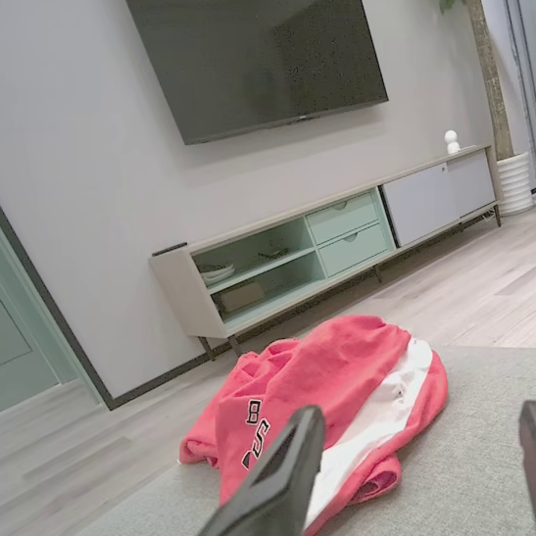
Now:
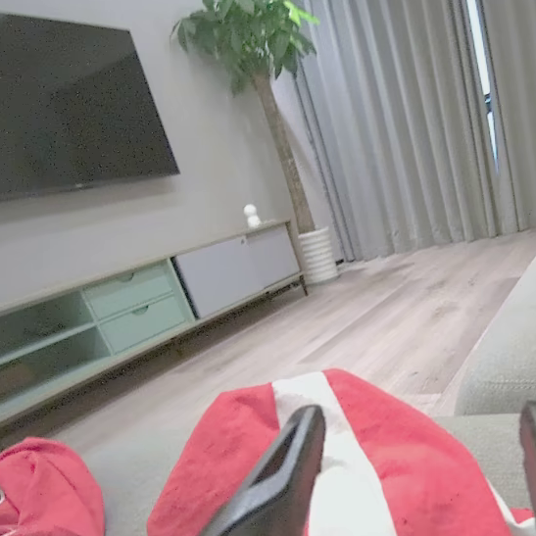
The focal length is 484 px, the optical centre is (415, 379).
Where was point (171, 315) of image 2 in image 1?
[376, 242]
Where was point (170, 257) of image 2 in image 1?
[377, 185]
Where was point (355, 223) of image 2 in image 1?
out of view
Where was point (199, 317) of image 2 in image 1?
[399, 246]
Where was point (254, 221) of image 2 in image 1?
[453, 148]
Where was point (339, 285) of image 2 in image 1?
[534, 216]
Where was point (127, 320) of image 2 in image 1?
[340, 246]
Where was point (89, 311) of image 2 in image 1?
[310, 236]
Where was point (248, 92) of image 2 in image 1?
[456, 7]
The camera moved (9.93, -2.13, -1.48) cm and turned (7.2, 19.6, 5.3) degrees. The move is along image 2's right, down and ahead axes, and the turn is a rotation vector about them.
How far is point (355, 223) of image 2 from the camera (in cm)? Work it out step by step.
Same point in image 1: out of view, so can't triangulate
Estimated depth ≈ 391.3 cm
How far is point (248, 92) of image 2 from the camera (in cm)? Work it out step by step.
Same point in image 1: (456, 7)
Lens distortion: too large to triangulate
Estimated depth ≈ 316.8 cm
